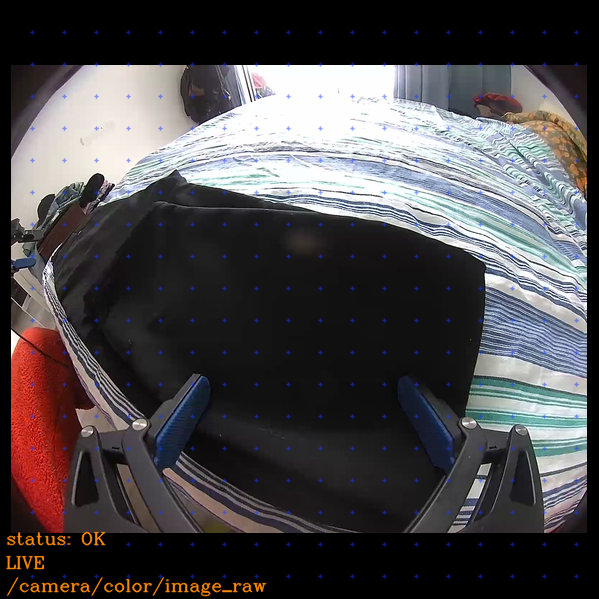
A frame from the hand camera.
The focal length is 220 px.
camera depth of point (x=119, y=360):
12.3 cm
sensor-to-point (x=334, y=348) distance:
11.2 cm
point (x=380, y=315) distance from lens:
11.1 cm
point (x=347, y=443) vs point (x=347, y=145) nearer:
Point (x=347, y=443)
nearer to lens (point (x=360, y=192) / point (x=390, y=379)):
Point (x=390, y=379)
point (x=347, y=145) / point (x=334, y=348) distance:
35.9 cm
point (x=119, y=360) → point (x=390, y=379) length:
18.4 cm
